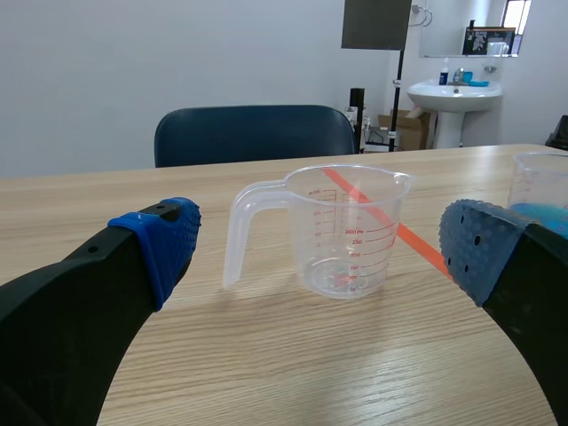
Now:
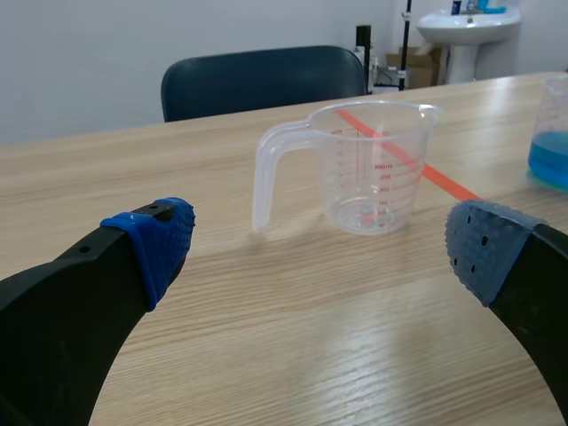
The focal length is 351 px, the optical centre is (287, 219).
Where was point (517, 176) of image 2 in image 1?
hidden
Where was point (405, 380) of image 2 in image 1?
out of view
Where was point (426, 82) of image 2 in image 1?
[415, 144]
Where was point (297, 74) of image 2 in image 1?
[289, 129]
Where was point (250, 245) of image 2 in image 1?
[219, 302]
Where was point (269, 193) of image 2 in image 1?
[241, 250]
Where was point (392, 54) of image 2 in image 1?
[384, 115]
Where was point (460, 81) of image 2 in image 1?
[445, 145]
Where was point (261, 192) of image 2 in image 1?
[233, 248]
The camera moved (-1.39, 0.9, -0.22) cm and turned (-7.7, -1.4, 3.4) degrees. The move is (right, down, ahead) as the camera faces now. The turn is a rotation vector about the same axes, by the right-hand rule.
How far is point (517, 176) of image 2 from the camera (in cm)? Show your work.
Match in image 1: hidden, so can't triangulate
Depth ≈ 35.1 cm
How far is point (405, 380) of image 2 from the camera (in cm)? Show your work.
Match in image 1: out of view, so can't triangulate
Depth ≈ 17.4 cm
